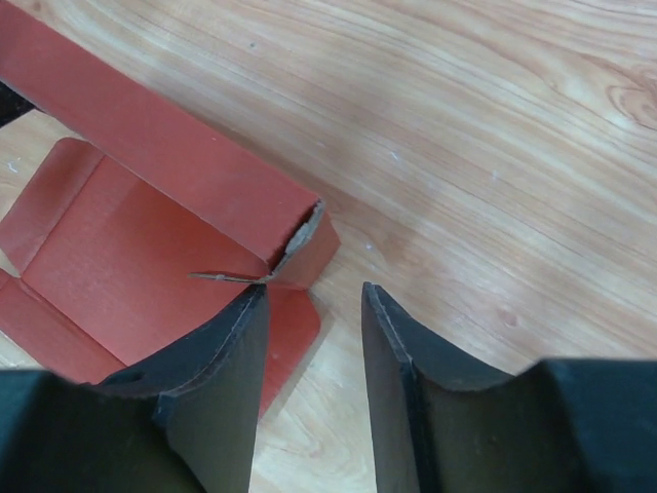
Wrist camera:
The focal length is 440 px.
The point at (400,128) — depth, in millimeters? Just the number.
190
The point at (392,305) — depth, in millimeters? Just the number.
123
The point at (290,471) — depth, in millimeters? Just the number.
201
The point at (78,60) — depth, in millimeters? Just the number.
129
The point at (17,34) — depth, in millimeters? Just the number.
131
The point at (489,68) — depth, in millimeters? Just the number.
183
